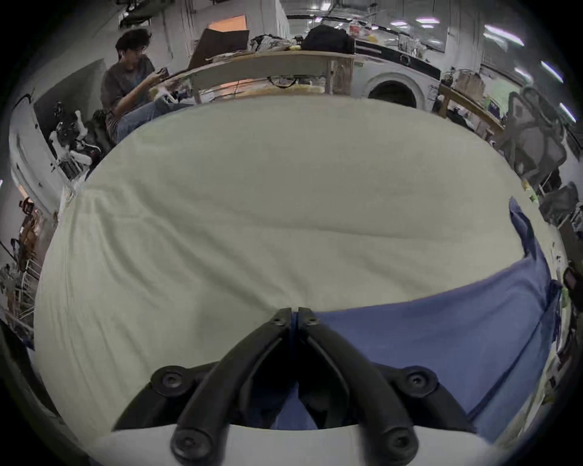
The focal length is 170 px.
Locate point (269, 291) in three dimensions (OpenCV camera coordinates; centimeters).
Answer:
(-1.7, 4.4, 12.6)

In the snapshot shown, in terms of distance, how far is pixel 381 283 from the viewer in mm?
125

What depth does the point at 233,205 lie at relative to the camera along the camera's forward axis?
0.17m

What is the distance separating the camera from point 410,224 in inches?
6.12

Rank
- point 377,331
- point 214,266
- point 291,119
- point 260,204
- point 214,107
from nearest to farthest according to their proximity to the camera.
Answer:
point 377,331
point 214,266
point 260,204
point 291,119
point 214,107

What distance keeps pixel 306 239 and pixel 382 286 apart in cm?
7.6

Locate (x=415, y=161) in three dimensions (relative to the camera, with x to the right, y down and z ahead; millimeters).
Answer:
(203, -119, 222)

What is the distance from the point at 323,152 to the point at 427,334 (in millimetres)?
243

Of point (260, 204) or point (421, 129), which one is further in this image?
point (421, 129)

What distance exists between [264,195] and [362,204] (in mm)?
104

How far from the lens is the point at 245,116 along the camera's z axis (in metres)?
0.34

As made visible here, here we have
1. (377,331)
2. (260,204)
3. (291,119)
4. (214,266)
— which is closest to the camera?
(377,331)

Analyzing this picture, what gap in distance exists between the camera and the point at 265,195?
179mm

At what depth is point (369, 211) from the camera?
0.17 m

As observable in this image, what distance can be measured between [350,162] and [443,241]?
153 mm

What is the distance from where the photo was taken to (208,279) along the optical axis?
0.13 meters

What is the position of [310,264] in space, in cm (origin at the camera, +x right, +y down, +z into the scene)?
(1.5, 2.5, 13.7)

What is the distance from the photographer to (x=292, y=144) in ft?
0.78

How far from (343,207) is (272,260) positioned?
8.8cm

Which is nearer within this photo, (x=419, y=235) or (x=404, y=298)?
(x=404, y=298)

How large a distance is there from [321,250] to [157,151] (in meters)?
0.40

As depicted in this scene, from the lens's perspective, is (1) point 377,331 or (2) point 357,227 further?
(2) point 357,227

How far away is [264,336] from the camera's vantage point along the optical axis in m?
0.07
